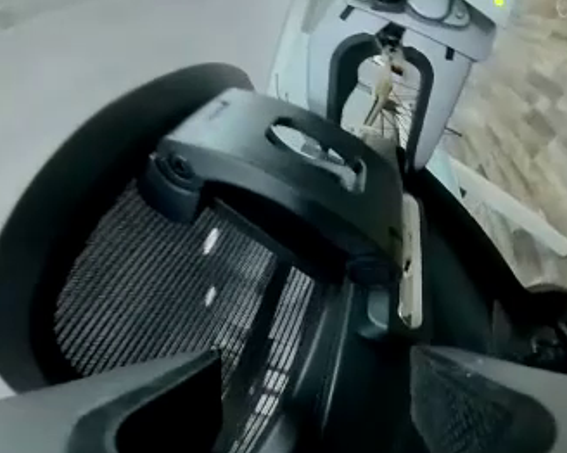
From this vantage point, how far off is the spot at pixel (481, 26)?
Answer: Depth: 119 mm.
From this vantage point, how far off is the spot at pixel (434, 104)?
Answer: Depth: 158 mm.
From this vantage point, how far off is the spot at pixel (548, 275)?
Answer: Depth: 923 mm.
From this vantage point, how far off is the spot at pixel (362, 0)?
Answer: Depth: 149 mm.
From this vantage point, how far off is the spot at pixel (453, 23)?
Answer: Depth: 124 mm.
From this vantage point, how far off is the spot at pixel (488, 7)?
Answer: Depth: 98 mm.
